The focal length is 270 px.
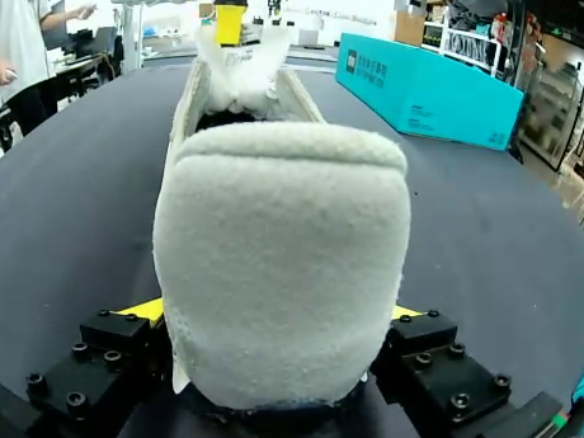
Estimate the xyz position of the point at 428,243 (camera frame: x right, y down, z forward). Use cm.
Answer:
(11.2, 2.1, 19.8)

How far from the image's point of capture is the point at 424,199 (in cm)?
24.5

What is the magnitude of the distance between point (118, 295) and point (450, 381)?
6.50 inches

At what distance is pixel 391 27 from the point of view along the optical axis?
6.713 feet

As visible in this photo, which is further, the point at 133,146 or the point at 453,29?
the point at 453,29

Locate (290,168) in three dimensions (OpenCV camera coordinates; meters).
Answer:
(0.000, -0.010, 0.053)

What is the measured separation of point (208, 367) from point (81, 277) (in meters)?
0.133

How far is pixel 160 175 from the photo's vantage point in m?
0.226

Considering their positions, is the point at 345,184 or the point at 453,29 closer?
the point at 345,184

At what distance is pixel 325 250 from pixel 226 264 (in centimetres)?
2.1

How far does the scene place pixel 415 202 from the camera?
240 millimetres

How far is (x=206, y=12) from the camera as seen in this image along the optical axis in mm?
3058

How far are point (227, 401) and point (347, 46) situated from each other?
2.245 ft

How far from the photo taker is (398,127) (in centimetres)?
38.2

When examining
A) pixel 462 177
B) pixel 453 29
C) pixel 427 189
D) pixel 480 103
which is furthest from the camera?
pixel 453 29

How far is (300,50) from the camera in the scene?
1.319m

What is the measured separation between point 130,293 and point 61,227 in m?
0.102

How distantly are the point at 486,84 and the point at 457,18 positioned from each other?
3618mm

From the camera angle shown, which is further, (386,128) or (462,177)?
(386,128)

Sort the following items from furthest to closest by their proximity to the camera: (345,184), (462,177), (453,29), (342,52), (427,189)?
(453,29) > (342,52) > (462,177) > (427,189) > (345,184)

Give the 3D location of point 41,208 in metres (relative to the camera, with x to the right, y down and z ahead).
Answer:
(-0.235, -0.004, 0.168)

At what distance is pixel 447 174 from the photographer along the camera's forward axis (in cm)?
29.6

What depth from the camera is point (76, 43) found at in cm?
258.9
